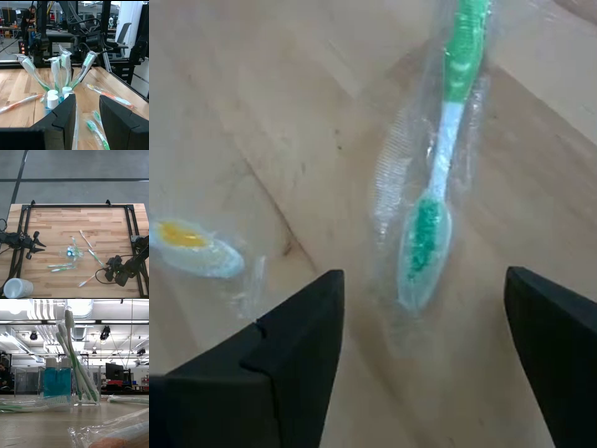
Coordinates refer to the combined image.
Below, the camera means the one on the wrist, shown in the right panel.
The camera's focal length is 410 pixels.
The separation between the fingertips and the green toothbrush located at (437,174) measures 3.9 centimetres.
